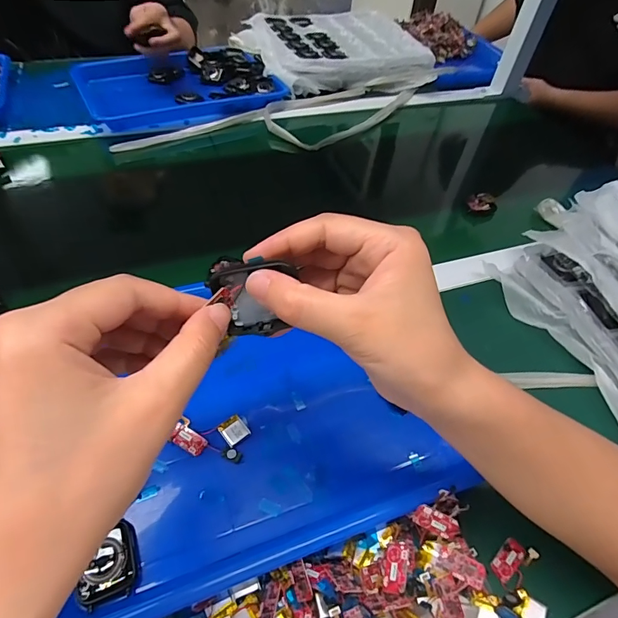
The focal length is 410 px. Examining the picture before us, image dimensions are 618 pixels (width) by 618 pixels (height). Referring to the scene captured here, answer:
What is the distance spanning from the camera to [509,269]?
490mm

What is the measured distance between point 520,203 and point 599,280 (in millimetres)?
940

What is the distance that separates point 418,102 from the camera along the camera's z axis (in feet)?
2.506

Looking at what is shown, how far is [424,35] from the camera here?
91.9 centimetres

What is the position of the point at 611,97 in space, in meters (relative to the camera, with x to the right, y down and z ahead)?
(0.636, -0.444, 0.867)

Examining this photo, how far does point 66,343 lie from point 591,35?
1.160m

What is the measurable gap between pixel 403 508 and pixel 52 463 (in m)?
0.256

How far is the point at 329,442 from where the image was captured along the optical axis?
1.074ft

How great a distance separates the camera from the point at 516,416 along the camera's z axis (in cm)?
21.0

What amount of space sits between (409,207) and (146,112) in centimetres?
131.4

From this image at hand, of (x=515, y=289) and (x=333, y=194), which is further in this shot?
(x=333, y=194)

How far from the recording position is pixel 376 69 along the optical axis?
0.756 m

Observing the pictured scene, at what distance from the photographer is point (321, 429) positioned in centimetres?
33.2

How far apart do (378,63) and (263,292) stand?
28.90 inches

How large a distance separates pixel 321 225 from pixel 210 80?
27.36 inches

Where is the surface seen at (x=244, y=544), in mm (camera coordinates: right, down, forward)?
(-45, 164, 283)

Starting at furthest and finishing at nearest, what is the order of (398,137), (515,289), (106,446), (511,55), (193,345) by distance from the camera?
(398,137)
(511,55)
(515,289)
(193,345)
(106,446)

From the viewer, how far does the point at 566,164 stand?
3.550 feet

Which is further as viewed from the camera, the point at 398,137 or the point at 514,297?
the point at 398,137

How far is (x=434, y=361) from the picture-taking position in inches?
7.42

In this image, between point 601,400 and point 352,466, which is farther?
point 601,400

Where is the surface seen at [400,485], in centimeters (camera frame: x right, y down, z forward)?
(7.0, 13.5, 31.4)

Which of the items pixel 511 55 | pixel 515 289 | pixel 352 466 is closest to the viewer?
pixel 352 466
